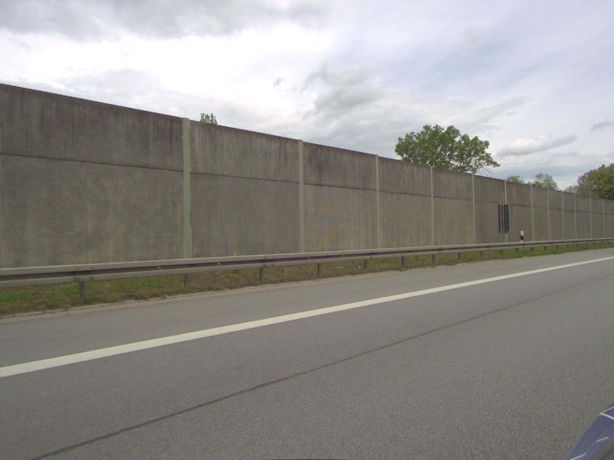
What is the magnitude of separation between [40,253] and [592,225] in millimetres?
39533

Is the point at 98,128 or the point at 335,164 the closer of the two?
the point at 98,128

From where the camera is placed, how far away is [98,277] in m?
6.97

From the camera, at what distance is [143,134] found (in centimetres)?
952

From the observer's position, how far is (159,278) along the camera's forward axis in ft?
29.7

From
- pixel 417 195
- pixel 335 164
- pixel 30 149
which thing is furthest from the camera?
pixel 417 195

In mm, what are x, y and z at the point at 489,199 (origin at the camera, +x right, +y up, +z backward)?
(10203, 1644, -21343)

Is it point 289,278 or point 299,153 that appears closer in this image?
point 289,278

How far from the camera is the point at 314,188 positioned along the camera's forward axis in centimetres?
1318

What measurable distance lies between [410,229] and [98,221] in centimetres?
1223

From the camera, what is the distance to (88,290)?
296 inches

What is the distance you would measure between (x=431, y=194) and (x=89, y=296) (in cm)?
1478

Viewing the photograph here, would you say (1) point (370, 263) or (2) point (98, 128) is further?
(1) point (370, 263)

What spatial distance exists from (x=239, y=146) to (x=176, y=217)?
2836mm

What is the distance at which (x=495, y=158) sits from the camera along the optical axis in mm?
49496

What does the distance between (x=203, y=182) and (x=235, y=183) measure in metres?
1.00

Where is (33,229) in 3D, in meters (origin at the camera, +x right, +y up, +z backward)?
(-5.78, 0.01, -8.04)

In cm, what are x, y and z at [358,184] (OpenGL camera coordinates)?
(199, 169, -1460)

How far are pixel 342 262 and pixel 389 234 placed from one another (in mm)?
3686

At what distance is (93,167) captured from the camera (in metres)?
8.78

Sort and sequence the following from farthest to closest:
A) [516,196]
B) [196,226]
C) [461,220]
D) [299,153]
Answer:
[516,196], [461,220], [299,153], [196,226]

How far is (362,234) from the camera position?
48.3ft

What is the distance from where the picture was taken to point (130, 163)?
9318mm
